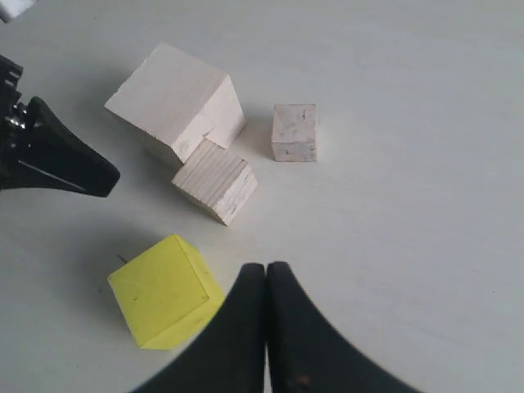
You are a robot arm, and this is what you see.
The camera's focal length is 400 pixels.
Which sits closer to the frame's right border: the small pale wooden cube at pixel x=293, y=137 or the large pale wooden cube at pixel x=181, y=101?
(1) the small pale wooden cube (2) the large pale wooden cube
Answer: (1)
If a scanner bar swept this photo starting at its right side, which would it pass over sooner, the small pale wooden cube at pixel x=293, y=137 or the yellow cube at pixel x=168, y=294?
(1) the yellow cube (2) the small pale wooden cube
Answer: (2)
Placing a thin print of this photo face down on a lightbox and looking down through the paper, which side would the yellow cube at pixel x=168, y=294 appear on: left or right?
(1) left (2) right
Answer: (2)
